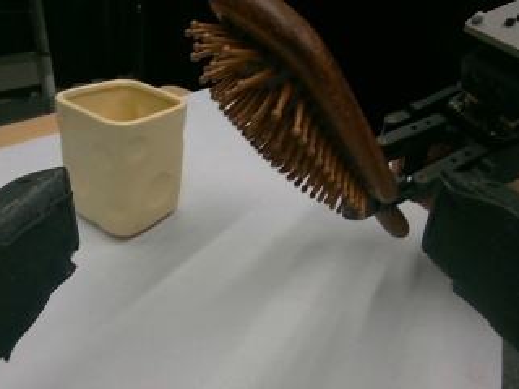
To grasp the cream square cup at (124, 175), the gripper must open about 95 mm.
Tip to tip, the cream square cup at (124, 175) measures about 138 mm.
Weighing the wooden hairbrush at (276, 65) against the cream square cup at (124, 175) for camera distance, the nearer is the wooden hairbrush.
Straight-line distance, the wooden hairbrush at (276, 65) to the cream square cup at (124, 175): 152 mm.
